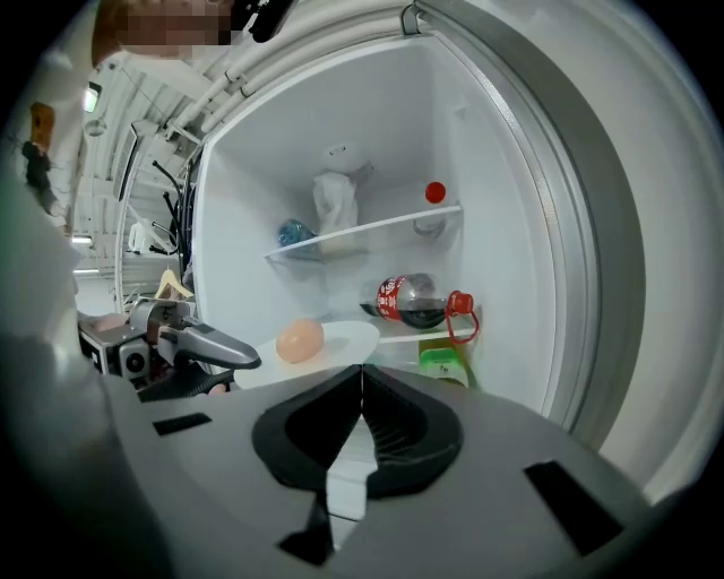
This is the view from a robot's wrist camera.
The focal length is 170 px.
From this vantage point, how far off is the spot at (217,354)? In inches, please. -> about 4.7 in
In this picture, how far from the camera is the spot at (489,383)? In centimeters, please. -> about 21.2 cm
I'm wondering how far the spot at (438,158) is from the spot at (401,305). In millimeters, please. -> about 311 mm
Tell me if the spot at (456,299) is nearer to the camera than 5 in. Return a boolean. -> false
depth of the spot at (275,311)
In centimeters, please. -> about 37.7 cm
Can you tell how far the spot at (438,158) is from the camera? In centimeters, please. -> about 28.7 cm
